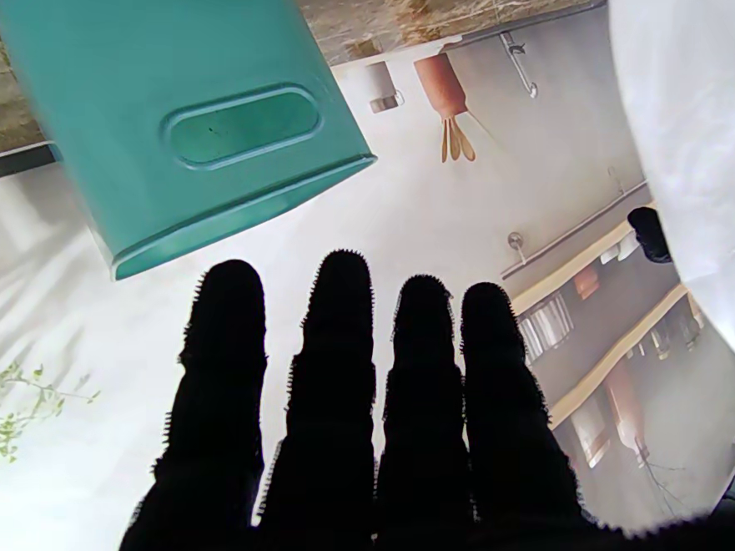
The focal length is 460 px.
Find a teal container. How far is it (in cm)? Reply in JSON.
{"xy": [178, 83], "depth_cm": 22.0}
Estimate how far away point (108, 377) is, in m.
0.506
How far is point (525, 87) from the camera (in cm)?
81.2
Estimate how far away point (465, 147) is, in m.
0.751
